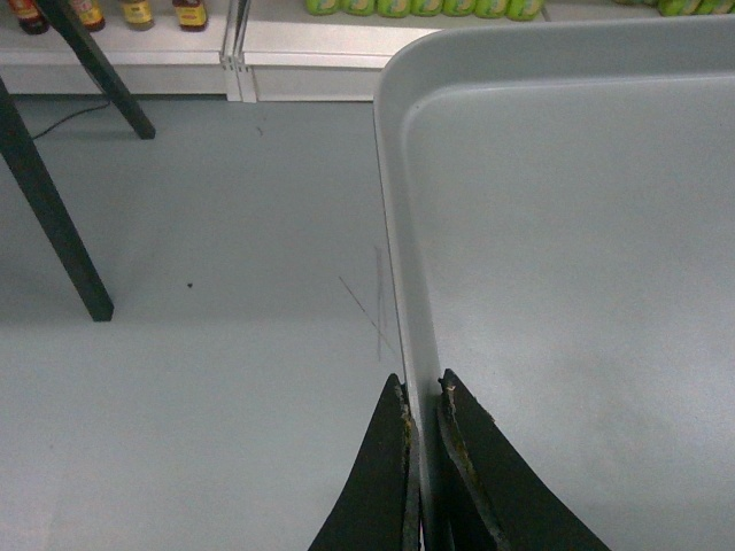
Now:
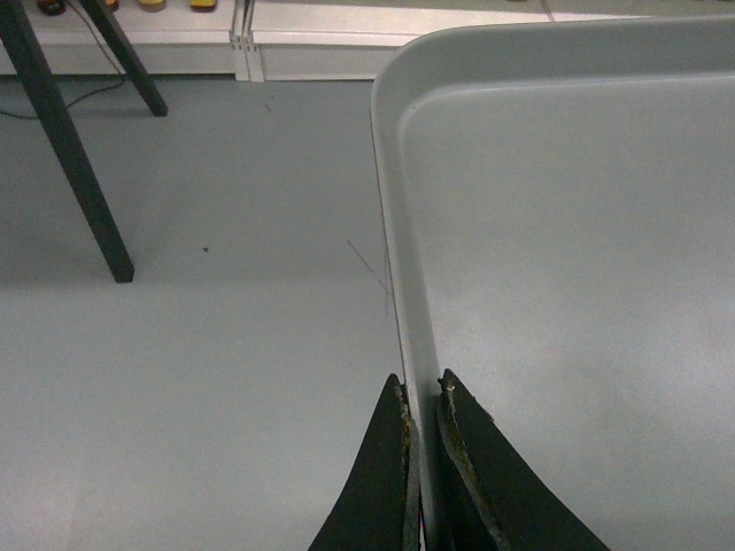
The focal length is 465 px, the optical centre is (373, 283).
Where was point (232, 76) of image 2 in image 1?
[223, 96]
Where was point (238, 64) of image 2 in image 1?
[229, 85]
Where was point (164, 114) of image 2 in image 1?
[151, 136]
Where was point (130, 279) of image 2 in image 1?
[108, 318]
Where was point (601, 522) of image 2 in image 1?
moved
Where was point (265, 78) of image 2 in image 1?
[258, 99]
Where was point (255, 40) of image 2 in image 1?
[247, 61]
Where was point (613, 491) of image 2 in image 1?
moved
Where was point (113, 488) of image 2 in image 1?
out of view
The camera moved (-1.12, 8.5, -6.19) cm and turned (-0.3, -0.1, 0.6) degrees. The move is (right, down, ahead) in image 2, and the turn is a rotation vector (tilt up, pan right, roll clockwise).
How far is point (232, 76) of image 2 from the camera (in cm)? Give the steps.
In image 1: (223, 96)
Lens distortion: small
Without the rotation = (223, 96) rotated by (0.3, 0.1, -0.6) degrees = (222, 95)
Disparity in y = 95 − 76 = 19 px
Pixels from centre = 95 − 283 = -188 px
Depth = (focal length × move down − pixels from centre × move ahead) / disparity = (465 × 8.5 − (-188) × (-6.19)) / 19 = (3952.5 − 1163.72) / 19 = 2788.78 / 19 = 146.8 cm
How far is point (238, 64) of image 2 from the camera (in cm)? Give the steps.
In image 1: (229, 85)
Lens distortion: small
Without the rotation = (229, 85) rotated by (0.3, 0.1, -0.6) degrees = (227, 84)
Disparity in y = 84 − 64 = 20 px
Pixels from centre = 84 − 283 = -199 px
Depth = (focal length × move down − pixels from centre × move ahead) / disparity = (465 × 8.5 − (-199) × (-6.19)) / 20 = (3952.5 − 1231.81) / 20 = 2720.69 / 20 = 136.0 cm
